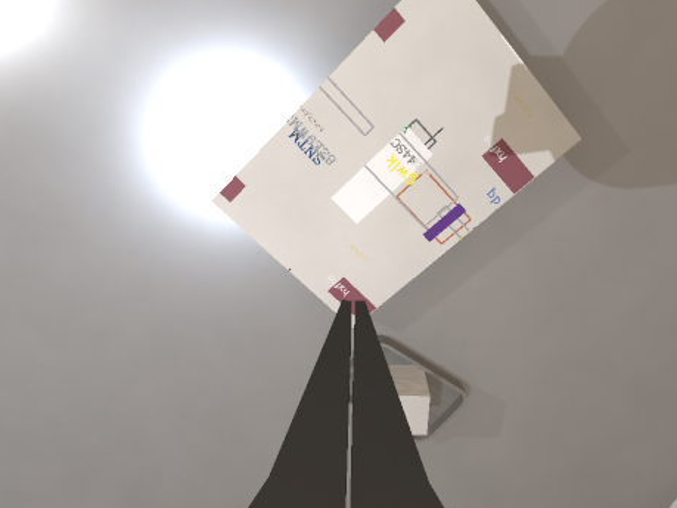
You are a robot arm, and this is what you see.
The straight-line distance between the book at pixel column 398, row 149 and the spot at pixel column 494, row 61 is 7.1 centimeters.
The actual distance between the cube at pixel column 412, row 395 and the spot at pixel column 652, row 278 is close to 19.3 centimeters.
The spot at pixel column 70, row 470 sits 40.0 centimeters from the camera.
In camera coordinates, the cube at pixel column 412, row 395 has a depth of 30.8 centimeters.
